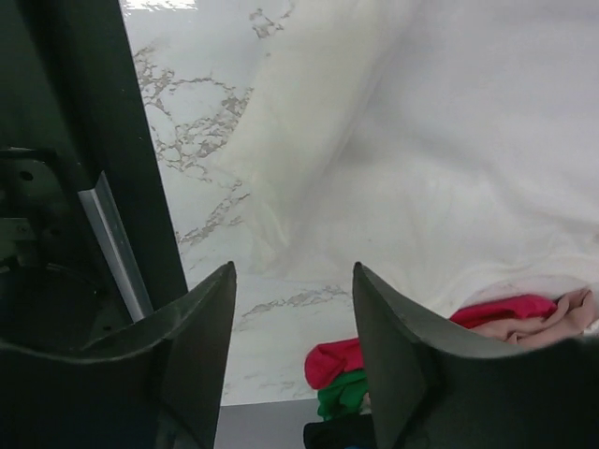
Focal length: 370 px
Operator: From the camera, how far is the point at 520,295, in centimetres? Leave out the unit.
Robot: 33.1
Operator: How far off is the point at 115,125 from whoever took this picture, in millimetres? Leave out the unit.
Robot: 194
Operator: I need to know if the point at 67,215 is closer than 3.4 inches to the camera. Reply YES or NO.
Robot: NO
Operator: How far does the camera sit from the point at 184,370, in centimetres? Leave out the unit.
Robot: 8.5
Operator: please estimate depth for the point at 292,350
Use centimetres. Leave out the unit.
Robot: 35.2
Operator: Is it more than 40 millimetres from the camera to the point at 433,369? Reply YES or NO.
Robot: YES
